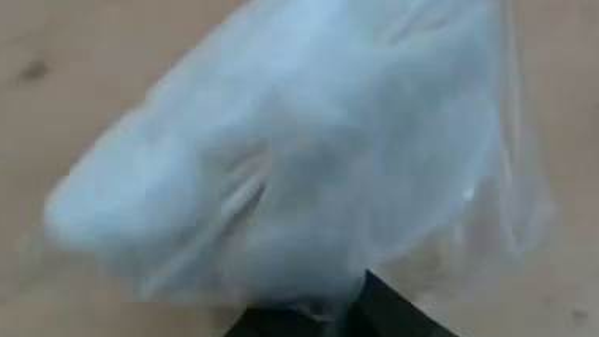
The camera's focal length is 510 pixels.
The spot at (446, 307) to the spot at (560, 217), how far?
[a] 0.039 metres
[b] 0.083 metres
[a] 0.039 metres
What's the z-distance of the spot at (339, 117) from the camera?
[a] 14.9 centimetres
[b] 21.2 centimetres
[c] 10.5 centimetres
[c] 10.5 centimetres
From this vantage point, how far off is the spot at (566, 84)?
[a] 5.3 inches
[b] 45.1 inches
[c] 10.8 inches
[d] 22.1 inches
[a] 5.3 inches
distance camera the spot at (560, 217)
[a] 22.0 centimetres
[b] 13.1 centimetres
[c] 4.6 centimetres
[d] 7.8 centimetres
[b] 13.1 centimetres
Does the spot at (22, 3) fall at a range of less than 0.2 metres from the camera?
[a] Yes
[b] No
[a] Yes
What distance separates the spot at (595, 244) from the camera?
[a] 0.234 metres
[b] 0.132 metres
[b] 0.132 metres
